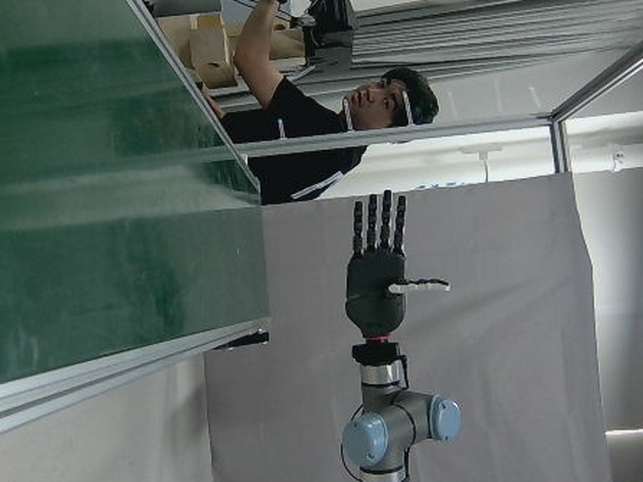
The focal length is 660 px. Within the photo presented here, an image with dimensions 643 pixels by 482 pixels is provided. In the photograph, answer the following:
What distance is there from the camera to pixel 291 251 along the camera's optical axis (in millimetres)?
1668

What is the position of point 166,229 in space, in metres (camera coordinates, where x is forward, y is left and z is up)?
(0.536, 0.127, 0.009)

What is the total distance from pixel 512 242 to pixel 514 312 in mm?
173

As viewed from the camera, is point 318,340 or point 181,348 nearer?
point 181,348

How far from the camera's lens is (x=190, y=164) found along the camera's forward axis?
0.679 metres

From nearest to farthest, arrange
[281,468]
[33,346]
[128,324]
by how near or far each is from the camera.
[33,346] → [128,324] → [281,468]

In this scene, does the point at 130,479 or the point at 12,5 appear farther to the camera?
the point at 130,479

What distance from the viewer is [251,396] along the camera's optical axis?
1641mm

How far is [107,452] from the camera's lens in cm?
92.6

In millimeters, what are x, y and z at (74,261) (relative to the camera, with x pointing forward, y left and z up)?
(328, 124, -10)

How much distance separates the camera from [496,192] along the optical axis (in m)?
1.680

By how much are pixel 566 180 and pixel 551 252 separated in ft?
0.611

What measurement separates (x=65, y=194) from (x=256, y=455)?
1.416m

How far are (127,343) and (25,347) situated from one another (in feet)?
0.462

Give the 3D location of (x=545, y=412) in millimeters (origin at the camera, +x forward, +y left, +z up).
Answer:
(1624, -537, -410)

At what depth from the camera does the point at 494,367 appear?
1636mm

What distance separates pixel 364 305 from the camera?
1265 millimetres

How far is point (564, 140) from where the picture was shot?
5.508ft

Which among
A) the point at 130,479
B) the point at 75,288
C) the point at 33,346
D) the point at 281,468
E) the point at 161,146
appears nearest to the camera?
the point at 33,346

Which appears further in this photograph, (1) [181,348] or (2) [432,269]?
(2) [432,269]

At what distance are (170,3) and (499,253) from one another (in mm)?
986

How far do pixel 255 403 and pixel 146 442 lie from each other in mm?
546

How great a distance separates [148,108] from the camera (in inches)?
20.27
